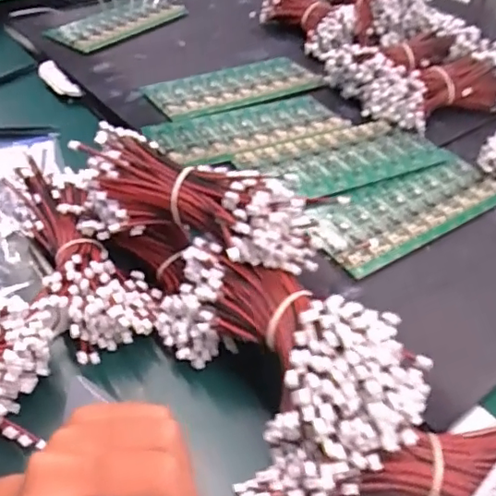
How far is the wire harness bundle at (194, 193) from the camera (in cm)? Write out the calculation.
Edges: (70, 146), (310, 222)
Physical span ≈ 16.9 cm
Span in pixels = √((310 - 70)² + (222 - 146)²) = 252 px
Focal length ≈ 550 px
Depth = focal length · physical span / span in pixels = 550 · 16.9 / 252 = 36.9 cm
